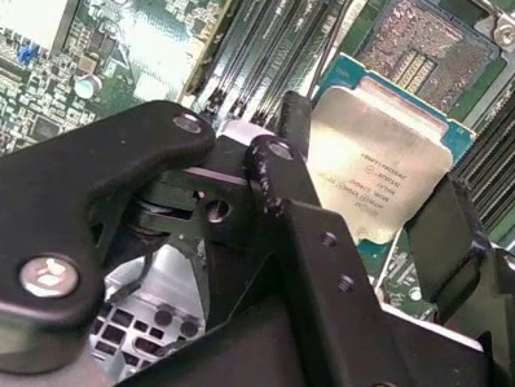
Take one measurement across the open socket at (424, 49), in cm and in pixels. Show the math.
Real size ≈ 5.2 cm
Endpoints: (377, 18), (476, 83)
Size in pixels = √((476 - 377)² + (83 - 18)²) = 118 px
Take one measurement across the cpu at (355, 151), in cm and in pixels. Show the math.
Real size ≈ 4.2 cm
Endpoints: (310, 117), (424, 203)
Size in pixels = √((424 - 310)² + (203 - 117)²) = 143 px
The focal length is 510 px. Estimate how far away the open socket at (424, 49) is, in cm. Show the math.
Distance = focal length · real size / size in pixels = 510 · 5.2 / 118 = 22.5 cm
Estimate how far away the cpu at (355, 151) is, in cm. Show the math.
Distance = focal length · real size / size in pixels = 510 · 4.2 / 143 = 15.0 cm
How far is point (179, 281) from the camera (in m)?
0.30
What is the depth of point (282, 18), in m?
0.21
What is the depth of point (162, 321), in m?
0.31
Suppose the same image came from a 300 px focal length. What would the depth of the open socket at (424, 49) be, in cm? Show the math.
Distance = focal length · real size / size in pixels = 300 · 5.2 / 118 = 13.2 cm
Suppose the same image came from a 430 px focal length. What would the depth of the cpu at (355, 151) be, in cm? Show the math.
Distance = focal length · real size / size in pixels = 430 · 4.2 / 143 = 12.6 cm
